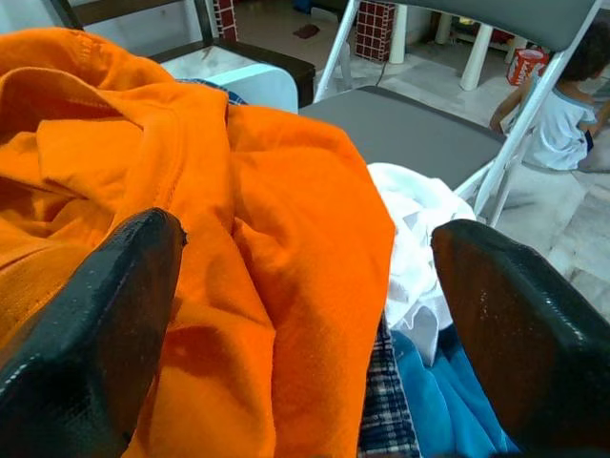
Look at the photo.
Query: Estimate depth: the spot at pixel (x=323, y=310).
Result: 11 cm
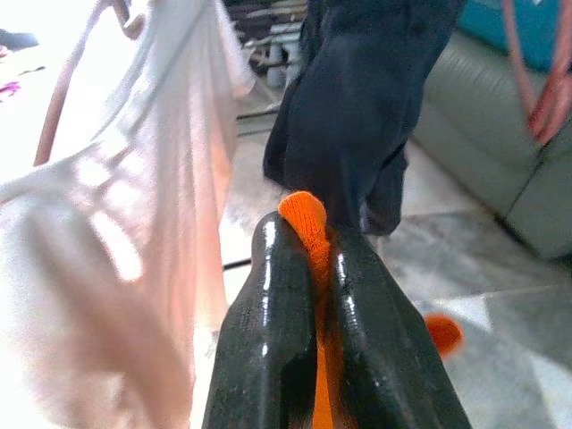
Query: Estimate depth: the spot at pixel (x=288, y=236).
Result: 8 cm
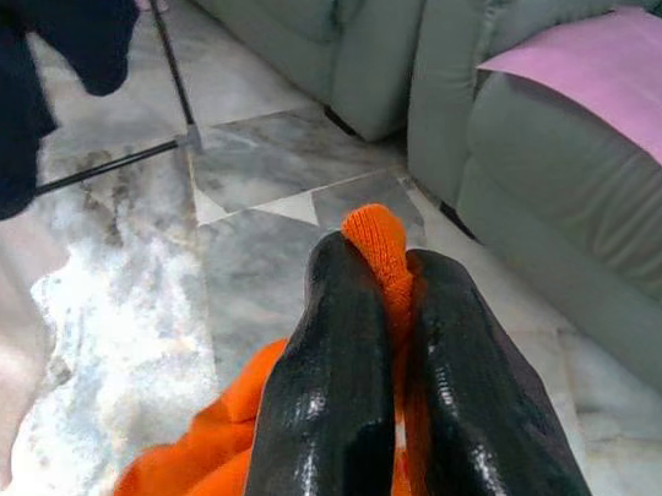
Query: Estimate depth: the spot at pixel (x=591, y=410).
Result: 86 cm
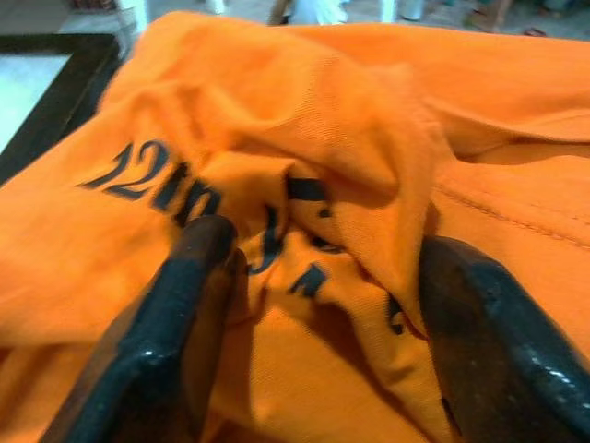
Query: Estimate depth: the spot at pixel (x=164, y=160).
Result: 11 cm
